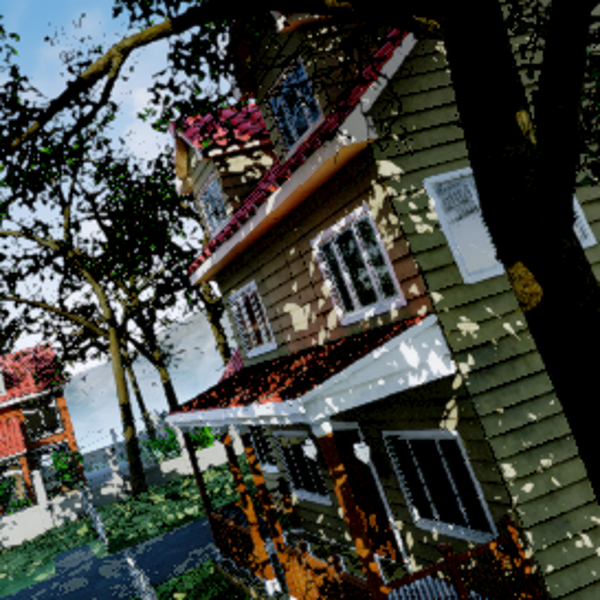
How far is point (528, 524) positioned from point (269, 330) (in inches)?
259

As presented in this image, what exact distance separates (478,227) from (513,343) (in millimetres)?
1476

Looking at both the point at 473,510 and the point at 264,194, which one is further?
the point at 264,194

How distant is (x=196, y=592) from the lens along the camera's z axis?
47.8ft

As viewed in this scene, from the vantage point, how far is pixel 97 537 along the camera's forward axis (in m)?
25.1

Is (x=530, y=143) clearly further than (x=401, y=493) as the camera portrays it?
No

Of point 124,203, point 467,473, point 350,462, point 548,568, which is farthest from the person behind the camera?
point 124,203

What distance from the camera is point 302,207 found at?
37.1 feet

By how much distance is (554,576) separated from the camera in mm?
8914

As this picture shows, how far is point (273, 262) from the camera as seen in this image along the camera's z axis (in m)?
13.0

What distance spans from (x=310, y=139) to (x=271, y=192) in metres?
2.08

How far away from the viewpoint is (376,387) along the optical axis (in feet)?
28.2

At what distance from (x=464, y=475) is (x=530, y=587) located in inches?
52.3

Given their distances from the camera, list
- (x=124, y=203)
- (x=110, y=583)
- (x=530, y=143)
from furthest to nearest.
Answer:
1. (x=124, y=203)
2. (x=110, y=583)
3. (x=530, y=143)

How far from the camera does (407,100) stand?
9.46 m

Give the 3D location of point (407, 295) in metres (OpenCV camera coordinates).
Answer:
(1.25, -0.12, 9.42)

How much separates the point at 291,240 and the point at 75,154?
19750 mm

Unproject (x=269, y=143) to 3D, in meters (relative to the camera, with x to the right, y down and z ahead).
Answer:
(-0.71, -3.33, 14.73)

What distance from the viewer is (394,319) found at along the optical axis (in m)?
9.89

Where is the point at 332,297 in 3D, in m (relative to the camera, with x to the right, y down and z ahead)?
(0.41, -0.09, 11.30)

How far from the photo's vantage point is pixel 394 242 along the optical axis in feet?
30.6

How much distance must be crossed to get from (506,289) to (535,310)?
5458mm

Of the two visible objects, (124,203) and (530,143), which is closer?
(530,143)
